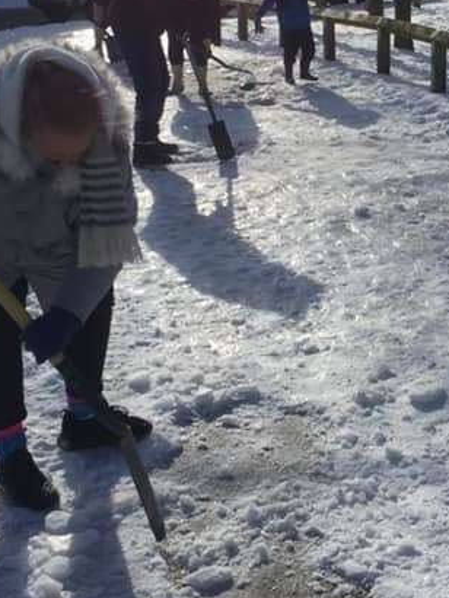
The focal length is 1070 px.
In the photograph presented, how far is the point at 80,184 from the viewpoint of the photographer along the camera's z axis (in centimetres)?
312

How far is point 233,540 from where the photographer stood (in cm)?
328

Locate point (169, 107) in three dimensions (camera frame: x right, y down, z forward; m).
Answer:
(-0.55, -1.89, 10.54)

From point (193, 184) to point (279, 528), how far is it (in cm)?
436

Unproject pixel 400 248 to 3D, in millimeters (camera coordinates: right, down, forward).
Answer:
(926, -262, 5628)

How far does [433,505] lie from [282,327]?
1600 mm

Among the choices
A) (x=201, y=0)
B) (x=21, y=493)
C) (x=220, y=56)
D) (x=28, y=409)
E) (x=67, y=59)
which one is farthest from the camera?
(x=220, y=56)

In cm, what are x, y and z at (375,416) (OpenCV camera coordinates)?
(54, 41, 388)

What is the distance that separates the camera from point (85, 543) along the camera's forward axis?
332 centimetres

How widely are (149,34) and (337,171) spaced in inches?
68.7

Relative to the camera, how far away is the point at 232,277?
215 inches

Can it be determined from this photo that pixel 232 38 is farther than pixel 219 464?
Yes

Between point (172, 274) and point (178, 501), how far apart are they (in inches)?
85.9

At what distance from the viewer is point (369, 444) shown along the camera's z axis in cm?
368

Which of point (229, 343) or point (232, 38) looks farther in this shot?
point (232, 38)

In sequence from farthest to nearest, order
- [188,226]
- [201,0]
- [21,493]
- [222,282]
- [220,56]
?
[220,56] > [201,0] > [188,226] > [222,282] > [21,493]

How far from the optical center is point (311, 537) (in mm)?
3261

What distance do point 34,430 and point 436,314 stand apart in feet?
5.91

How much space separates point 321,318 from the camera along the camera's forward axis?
4.83 m

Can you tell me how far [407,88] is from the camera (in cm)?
1062

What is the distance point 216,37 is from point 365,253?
479 centimetres

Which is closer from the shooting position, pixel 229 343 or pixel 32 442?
pixel 32 442

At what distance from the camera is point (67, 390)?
12.4ft
